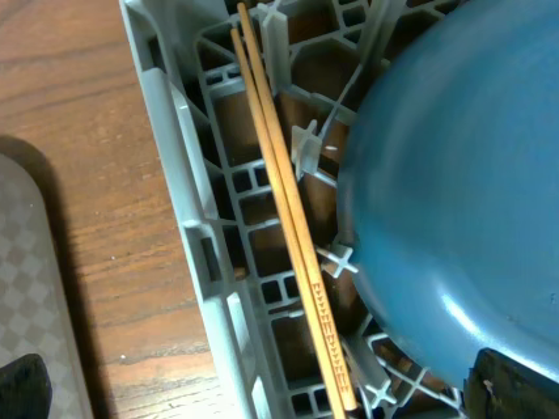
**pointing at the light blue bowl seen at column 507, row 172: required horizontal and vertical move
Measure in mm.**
94 mm right and 27 mm up.

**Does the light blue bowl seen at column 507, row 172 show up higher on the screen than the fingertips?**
Yes.

